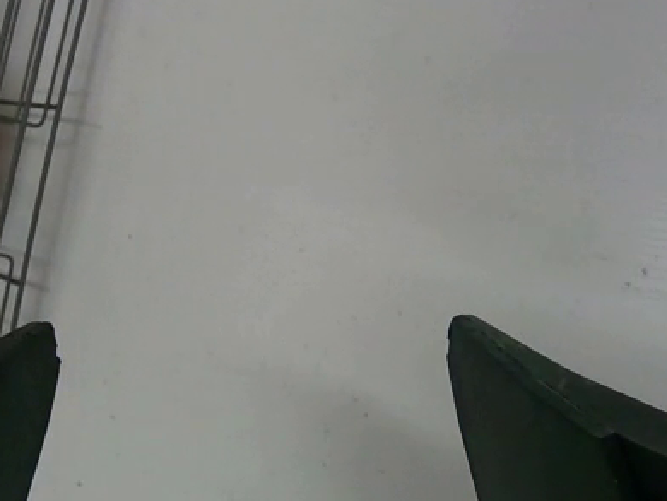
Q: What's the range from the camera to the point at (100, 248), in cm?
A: 39.3 centimeters.
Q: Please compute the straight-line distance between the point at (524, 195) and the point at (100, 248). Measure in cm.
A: 24.7 centimeters.
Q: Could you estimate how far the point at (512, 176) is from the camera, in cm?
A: 27.3 centimeters.
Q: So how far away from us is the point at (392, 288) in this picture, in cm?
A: 29.5 centimeters.
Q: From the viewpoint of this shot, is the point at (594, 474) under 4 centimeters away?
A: No.
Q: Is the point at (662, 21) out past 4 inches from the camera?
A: Yes.
